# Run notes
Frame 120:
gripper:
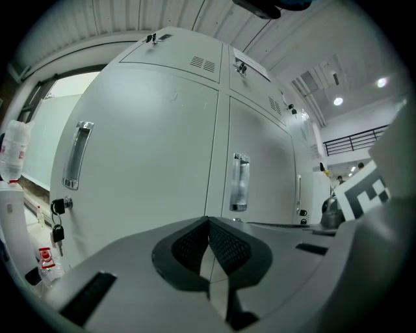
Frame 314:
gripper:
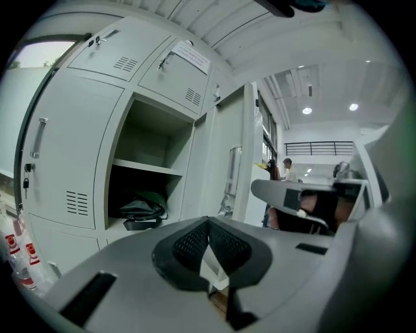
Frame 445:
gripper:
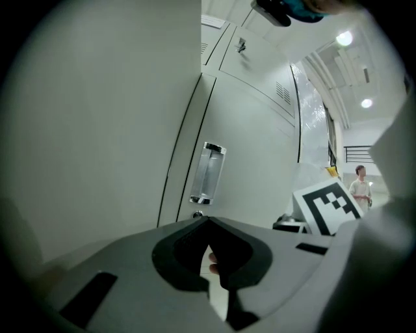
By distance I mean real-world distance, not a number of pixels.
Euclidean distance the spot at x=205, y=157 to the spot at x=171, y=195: 9 cm
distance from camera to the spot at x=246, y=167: 19 cm
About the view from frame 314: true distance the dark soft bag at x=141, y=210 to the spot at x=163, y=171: 18 cm
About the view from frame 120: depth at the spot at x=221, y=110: 19 cm
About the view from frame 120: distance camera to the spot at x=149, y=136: 13 cm
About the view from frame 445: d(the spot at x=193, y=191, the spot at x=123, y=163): 13 cm
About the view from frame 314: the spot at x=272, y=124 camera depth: 454 cm
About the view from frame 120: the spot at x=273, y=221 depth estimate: 21 cm
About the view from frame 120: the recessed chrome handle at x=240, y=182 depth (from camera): 18 cm
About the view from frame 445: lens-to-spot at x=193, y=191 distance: 16 cm
